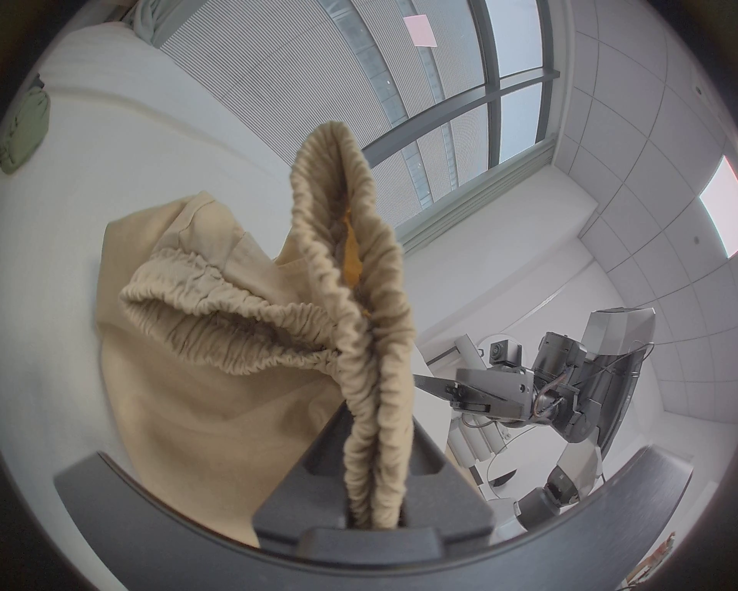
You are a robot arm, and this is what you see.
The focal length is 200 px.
Pixel 446,357 is how far from the camera, in m? Tell me briefly. Answer: It's 2.31 meters away.
Is pixel 401,137 nearer to the point the photo was taken from than pixel 526,159? Answer: Yes
Which of these two is further from the camera: pixel 261,212, pixel 449,287? Tell me briefly. Answer: The more distant is pixel 449,287.
Give me the range from the camera to pixel 425,274. Give it in m. Tell me briefly. Answer: The depth is 2.03 meters.
What's the z-distance of pixel 421,316 from the camera, in m? Tell me briefly. Answer: Maybe 1.97 meters.
Please estimate how far pixel 526,159 lies from pixel 449,287. Give it in m. Tell me briefly. Answer: Close to 1.65 meters.
